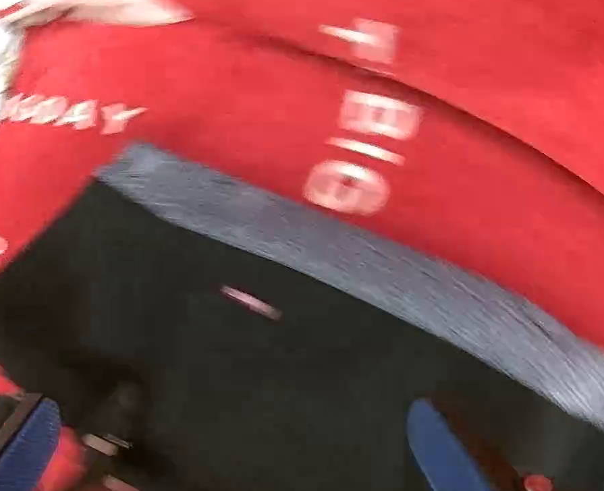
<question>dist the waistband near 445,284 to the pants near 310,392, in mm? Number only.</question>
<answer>91</answer>
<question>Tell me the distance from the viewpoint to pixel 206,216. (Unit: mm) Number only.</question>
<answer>247</answer>
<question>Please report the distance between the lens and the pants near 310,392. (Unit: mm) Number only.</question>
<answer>207</answer>
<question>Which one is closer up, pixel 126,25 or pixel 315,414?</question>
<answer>pixel 315,414</answer>
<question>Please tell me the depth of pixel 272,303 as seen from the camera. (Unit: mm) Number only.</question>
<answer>224</answer>
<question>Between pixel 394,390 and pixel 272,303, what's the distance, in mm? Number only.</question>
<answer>81</answer>
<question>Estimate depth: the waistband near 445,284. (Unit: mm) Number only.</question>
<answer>212</answer>
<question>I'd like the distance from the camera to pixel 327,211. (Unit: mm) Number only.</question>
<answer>259</answer>
